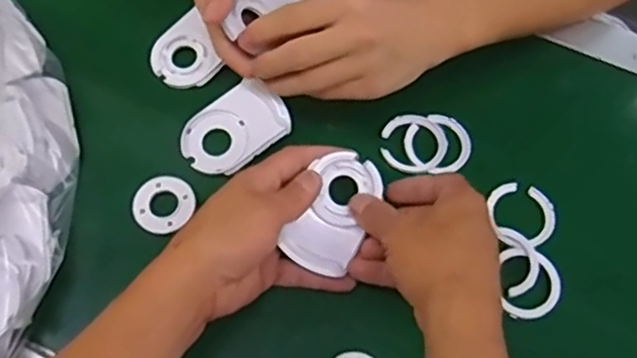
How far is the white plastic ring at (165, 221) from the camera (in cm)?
47.6
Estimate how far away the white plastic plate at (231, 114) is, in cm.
50.1
